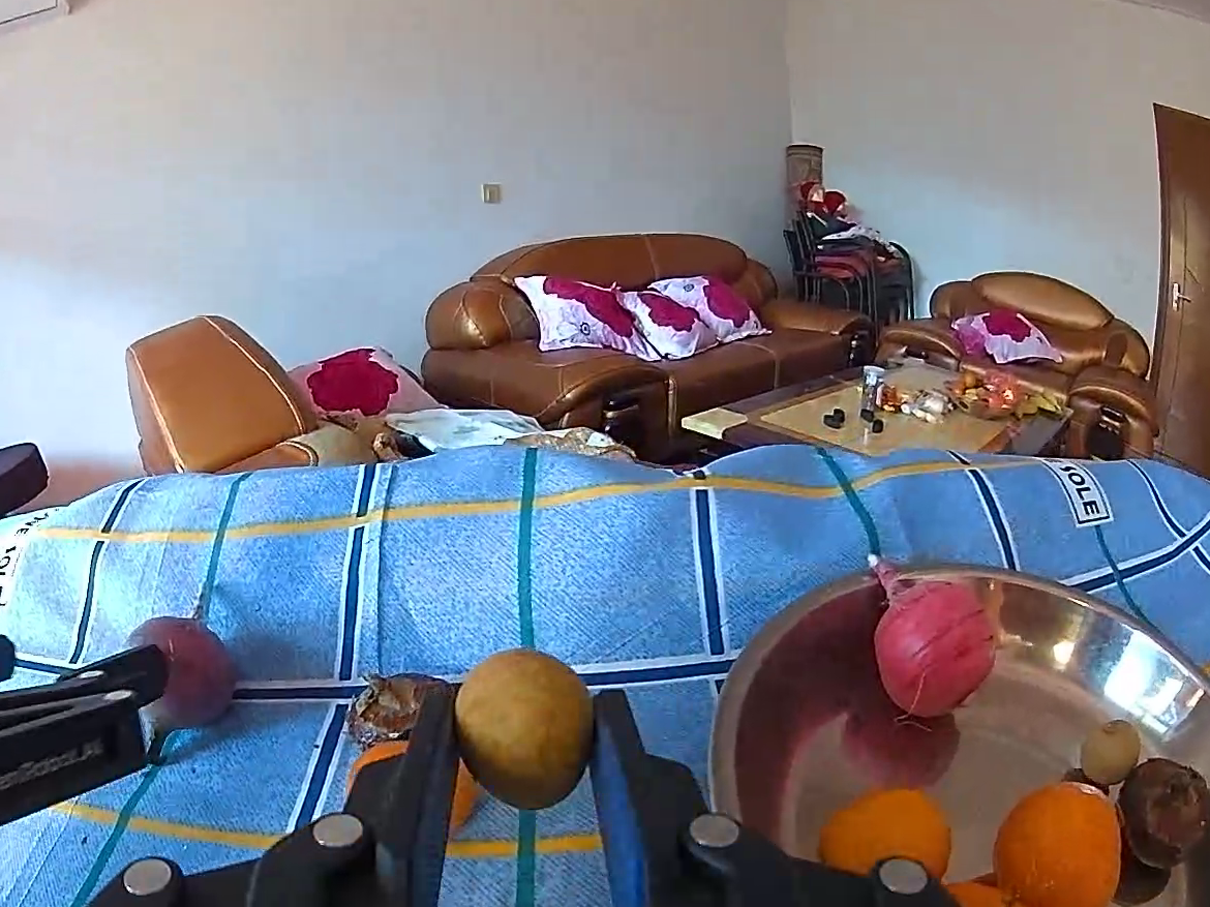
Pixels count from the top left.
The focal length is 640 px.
Would light from a torch held at the purple beet at [198, 694] have to travel left or right across the picture to reach the small yellow-green fruit at [519, 708]?
1) right
2) left
Answer: 1
If the small yellow-green fruit at [519, 708] were mistakenly moved to exactly where the purple beet at [198, 694] is, would it shift to the left or right?
1) right
2) left
Answer: 2
If the steel bowl at [812, 666] were slid sideways to the farther side edge of the photo, which edge would it reach, right or left?
1) right
2) left
Answer: 2
